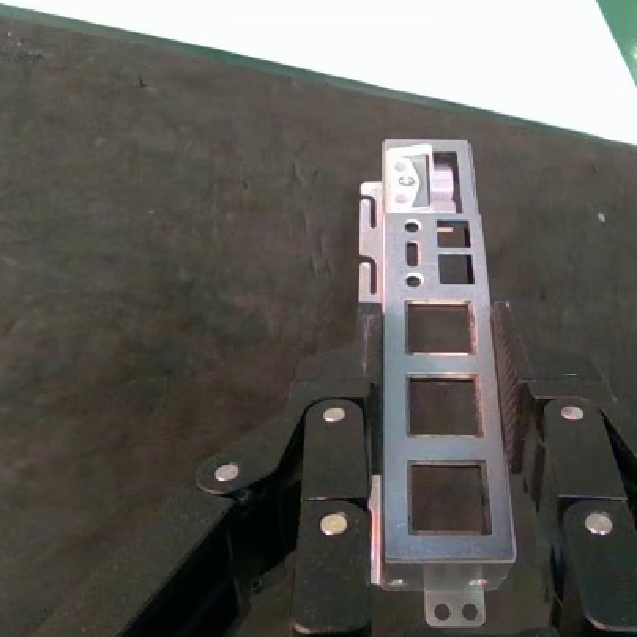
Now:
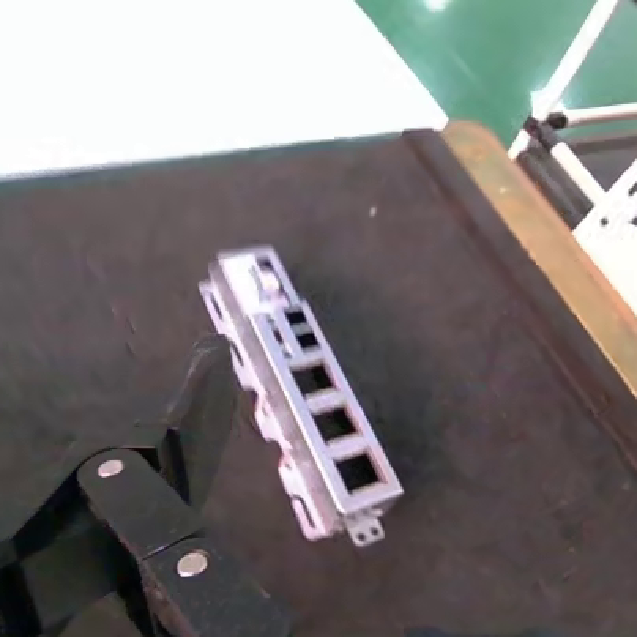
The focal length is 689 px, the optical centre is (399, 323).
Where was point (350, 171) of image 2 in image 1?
[588, 167]
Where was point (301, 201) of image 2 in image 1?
[530, 179]
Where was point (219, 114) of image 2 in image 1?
[466, 69]
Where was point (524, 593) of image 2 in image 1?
out of view
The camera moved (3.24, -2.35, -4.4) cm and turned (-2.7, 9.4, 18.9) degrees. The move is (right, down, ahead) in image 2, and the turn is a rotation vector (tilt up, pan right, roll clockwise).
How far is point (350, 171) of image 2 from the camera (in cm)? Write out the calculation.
In image 1: (588, 167)
Lens distortion: small
Corrected for the turn = (588, 167) rotated by (2.7, -9.4, -18.9) degrees = (410, 103)
Parallax in y = 103 − 171 = -68 px
Pixels from centre = 103 − 323 = -220 px
Depth = (focal length × move down − pixels from centre × move ahead) / parallax = (689 × (-2.35) − (-220) × (-4.4)) / (-68) = (-1619.15 − 968) / (-68) = -2587.15 / (-68) = 38.0 cm
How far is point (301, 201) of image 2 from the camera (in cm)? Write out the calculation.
In image 1: (530, 179)
Lens distortion: small
Corrected for the turn = (530, 179) rotated by (2.7, -9.4, -18.9) degrees = (360, 131)
Parallax in y = 131 − 201 = -70 px
Pixels from centre = 131 − 323 = -192 px
Depth = (focal length × move down − pixels from centre × move ahead) / parallax = (689 × (-2.35) − (-192) × (-4.4)) / (-70) = (-1619.15 − 844.8) / (-70) = -2463.95 / (-70) = 35.2 cm
